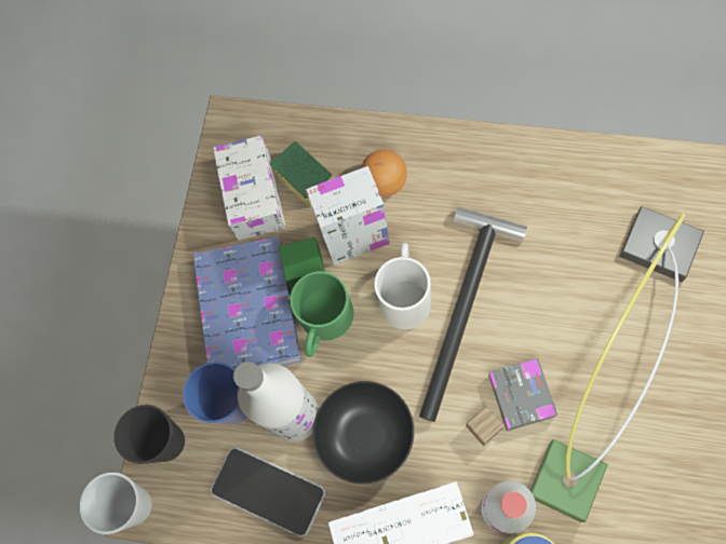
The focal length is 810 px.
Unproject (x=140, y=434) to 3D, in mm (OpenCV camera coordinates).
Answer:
(-314, 231, 1158)

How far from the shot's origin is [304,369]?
1.199 metres

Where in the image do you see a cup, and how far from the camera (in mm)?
(113, 503), 1155 mm

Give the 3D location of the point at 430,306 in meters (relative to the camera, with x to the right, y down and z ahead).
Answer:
(0.100, 0.050, 1.194)

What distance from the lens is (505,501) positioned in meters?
0.950

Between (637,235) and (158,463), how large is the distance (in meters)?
0.779

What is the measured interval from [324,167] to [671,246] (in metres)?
0.537

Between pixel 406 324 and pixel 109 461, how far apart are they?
36.94 inches

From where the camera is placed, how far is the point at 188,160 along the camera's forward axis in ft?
6.611

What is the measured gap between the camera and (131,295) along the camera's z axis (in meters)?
1.914

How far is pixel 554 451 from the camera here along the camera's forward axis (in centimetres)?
108.9

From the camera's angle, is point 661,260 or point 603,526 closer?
point 603,526

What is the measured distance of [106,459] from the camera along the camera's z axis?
1.796 metres

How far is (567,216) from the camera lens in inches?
48.75

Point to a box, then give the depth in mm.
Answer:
(522,394), 1130 mm

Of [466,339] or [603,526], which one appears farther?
[466,339]

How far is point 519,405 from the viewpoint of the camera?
1.126 m

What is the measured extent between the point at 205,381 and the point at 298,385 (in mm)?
192

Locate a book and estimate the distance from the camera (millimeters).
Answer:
(246, 304), 1212 millimeters

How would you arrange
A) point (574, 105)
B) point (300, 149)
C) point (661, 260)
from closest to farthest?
1. point (661, 260)
2. point (300, 149)
3. point (574, 105)
